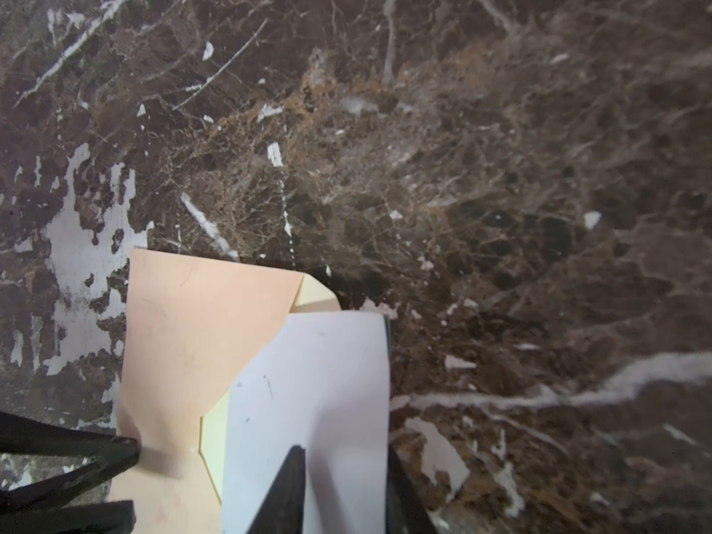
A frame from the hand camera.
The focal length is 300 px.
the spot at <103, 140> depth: 6.8 inches
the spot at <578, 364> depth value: 3.9 inches
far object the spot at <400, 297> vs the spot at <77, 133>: The spot at <77, 133>
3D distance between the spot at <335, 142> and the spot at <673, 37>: 4.2 inches
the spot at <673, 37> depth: 3.7 inches
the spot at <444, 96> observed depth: 4.4 inches
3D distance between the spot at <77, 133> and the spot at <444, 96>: 8.7 inches
